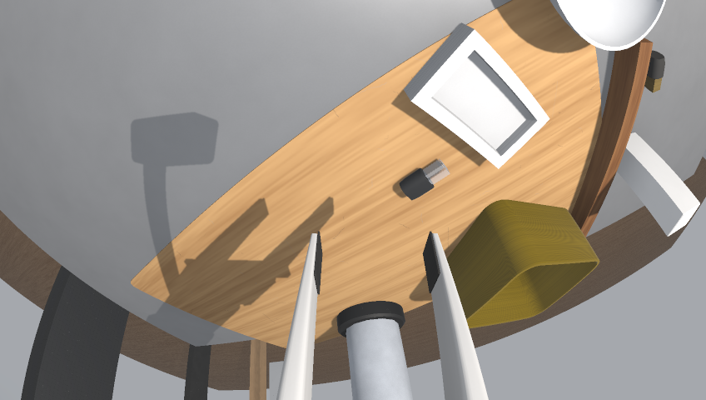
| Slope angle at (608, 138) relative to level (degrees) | 90 deg |
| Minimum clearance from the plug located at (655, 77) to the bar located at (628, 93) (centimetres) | 2.5 centimeters |
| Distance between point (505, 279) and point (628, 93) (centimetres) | 18.0 centimeters |
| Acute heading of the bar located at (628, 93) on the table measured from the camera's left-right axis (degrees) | 75 deg |
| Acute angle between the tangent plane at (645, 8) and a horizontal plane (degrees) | 68 deg |
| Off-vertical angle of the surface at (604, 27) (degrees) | 33 deg |
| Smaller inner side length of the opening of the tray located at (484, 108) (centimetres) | 3.6 centimeters |
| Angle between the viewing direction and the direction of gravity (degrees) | 45 deg |
